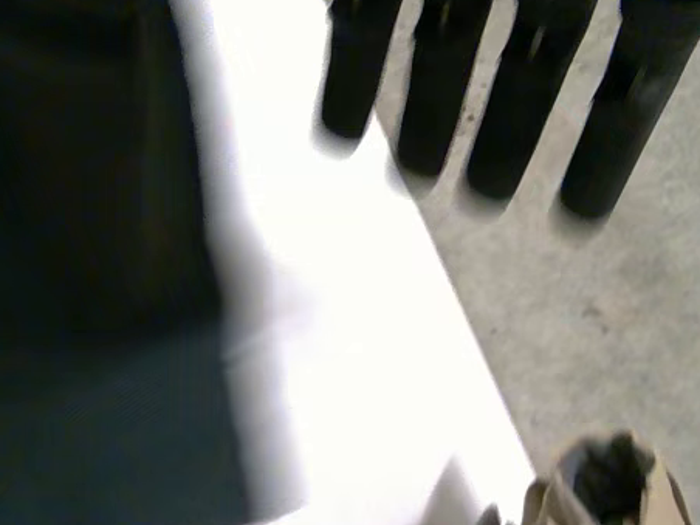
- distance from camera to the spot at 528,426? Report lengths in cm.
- about 57.0 centimetres
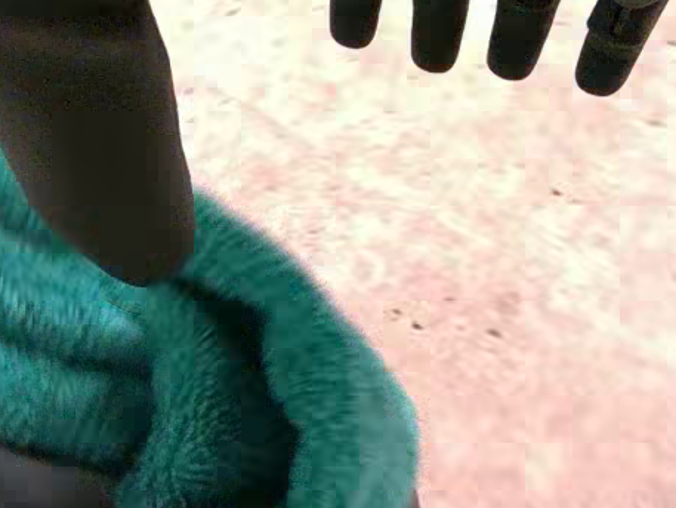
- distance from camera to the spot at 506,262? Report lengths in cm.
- about 55.4 centimetres
